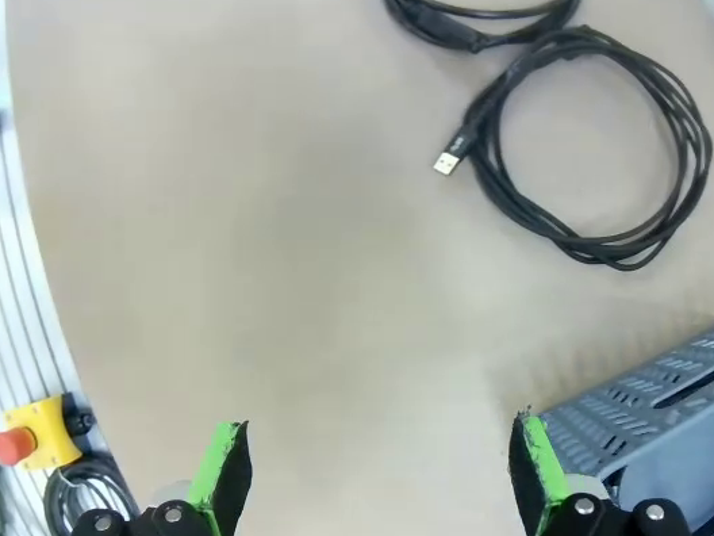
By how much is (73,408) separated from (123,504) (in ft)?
0.398

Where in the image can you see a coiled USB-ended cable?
(697, 163)

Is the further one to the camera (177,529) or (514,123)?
(514,123)

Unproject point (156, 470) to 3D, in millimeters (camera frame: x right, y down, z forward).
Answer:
(-154, 150, 325)

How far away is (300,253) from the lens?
32.0 centimetres

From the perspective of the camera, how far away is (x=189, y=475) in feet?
1.061

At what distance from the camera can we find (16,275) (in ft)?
1.596

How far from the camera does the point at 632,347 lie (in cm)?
30.4

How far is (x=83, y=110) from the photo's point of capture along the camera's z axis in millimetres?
333

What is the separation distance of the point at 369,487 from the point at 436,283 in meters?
0.149

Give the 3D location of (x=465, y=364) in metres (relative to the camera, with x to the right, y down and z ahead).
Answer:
(0.072, 0.064, 0.312)

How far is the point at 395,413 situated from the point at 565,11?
1.031 feet

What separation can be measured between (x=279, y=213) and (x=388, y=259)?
0.079 metres

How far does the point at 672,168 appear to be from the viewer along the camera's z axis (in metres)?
0.304

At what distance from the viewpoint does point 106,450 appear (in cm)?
47.8

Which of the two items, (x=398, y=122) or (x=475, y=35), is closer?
(x=475, y=35)

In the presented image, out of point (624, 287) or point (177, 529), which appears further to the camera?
point (624, 287)

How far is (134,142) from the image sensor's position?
32.9 centimetres
